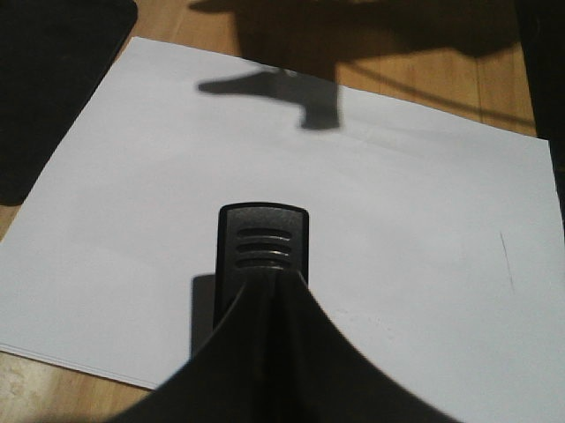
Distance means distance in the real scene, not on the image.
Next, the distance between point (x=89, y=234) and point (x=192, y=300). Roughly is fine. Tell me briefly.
About 6 cm apart.
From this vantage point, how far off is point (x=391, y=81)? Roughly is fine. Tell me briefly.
It's roughly 31 cm from the lens.
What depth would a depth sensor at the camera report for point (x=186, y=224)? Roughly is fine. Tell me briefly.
That's 24 cm.
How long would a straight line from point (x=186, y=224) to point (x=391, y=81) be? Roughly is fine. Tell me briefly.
I get 18 cm.
